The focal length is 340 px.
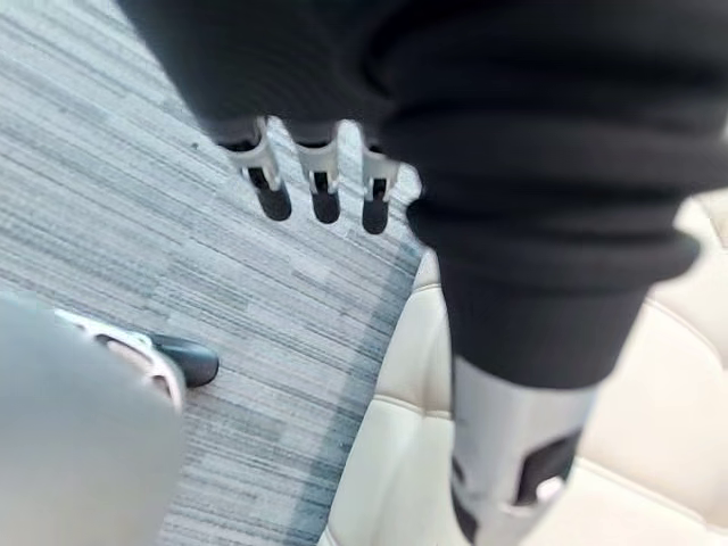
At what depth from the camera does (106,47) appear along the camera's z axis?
1.781 feet

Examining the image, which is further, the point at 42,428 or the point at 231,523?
the point at 231,523

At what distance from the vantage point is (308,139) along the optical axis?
0.16 metres

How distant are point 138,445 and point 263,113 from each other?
0.521 feet

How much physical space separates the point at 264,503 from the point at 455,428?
0.54 meters

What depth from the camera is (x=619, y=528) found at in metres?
0.28

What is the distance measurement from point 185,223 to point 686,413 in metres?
0.68

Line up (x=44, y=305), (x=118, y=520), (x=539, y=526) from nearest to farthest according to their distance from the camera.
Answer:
1. (x=118, y=520)
2. (x=539, y=526)
3. (x=44, y=305)

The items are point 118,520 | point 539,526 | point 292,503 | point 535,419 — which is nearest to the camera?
point 535,419

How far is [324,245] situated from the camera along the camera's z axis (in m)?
0.62

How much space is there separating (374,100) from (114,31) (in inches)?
29.40

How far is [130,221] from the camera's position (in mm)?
512

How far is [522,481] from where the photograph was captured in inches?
3.36

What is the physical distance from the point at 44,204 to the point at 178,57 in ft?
1.94

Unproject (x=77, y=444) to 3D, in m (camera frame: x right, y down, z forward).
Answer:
(-0.112, 0.061, 0.130)

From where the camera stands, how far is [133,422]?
15.6 centimetres

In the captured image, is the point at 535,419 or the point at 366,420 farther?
the point at 366,420

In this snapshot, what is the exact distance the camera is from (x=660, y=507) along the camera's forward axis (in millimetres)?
301

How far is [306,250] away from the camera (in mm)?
609

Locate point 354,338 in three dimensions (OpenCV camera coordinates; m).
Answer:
(-0.033, 0.099, 0.616)

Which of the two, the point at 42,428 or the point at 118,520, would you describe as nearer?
the point at 42,428

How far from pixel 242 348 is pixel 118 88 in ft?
1.49

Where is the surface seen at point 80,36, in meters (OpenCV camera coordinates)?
(-0.458, -0.387, 0.531)
